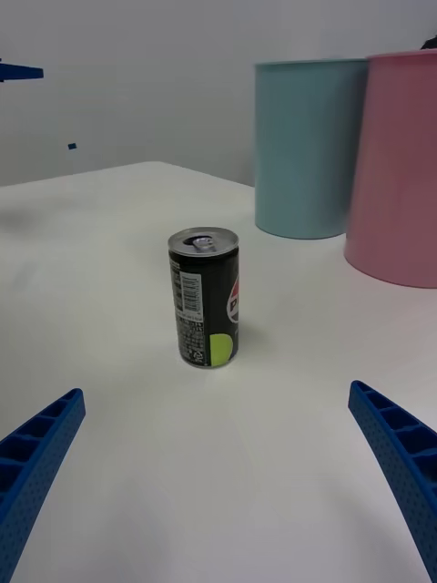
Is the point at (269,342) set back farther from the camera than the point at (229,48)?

No

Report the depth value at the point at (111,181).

About 85.5 cm

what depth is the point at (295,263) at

About 45.5 cm

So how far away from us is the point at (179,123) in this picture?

About 158.6 cm

